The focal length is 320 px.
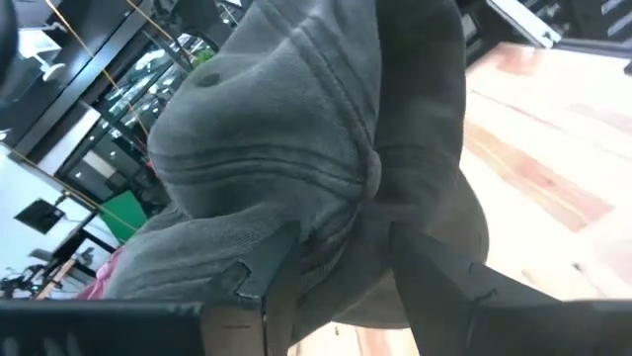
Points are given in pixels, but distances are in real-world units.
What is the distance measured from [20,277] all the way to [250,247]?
422.1cm

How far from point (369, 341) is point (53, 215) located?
4.416 metres

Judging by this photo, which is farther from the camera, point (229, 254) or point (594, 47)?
point (594, 47)

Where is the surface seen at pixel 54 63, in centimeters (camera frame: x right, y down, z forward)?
(-337.5, -150.3, 405.4)

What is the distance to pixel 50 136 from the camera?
4443 mm

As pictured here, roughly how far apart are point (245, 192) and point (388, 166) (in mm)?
54

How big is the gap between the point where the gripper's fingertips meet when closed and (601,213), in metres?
0.260

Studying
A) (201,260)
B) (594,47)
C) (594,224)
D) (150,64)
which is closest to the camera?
(201,260)

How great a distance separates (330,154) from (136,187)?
5518 millimetres

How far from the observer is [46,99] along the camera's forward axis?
427.8cm

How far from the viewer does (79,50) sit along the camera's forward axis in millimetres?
4145

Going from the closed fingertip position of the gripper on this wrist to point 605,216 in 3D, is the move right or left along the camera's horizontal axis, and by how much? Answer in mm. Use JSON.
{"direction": "right", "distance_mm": 218}

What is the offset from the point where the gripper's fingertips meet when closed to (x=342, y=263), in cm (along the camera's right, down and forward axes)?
(-0.1, 1.0, 0.5)

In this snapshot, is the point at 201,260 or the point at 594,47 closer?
the point at 201,260

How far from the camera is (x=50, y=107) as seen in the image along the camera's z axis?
14.135 ft

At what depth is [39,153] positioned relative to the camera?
4.486m

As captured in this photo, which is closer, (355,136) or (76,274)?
(355,136)

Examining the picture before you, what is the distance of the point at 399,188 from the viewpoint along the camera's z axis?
12.1 centimetres

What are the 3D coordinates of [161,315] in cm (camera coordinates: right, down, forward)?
(-1.7, 1.5, 3.5)

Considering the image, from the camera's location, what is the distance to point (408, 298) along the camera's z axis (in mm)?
90

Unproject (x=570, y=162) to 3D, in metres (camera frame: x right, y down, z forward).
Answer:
(0.241, -0.018, 0.302)

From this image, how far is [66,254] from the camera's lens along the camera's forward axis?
136.99 inches

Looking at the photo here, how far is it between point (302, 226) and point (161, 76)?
16.379 feet

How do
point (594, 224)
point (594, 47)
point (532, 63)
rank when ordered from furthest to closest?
point (532, 63), point (594, 47), point (594, 224)

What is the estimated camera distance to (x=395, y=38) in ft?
0.386

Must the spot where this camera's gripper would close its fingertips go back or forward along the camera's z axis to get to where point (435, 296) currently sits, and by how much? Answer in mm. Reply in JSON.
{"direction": "back", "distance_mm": 36}

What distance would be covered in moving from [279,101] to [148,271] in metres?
0.069
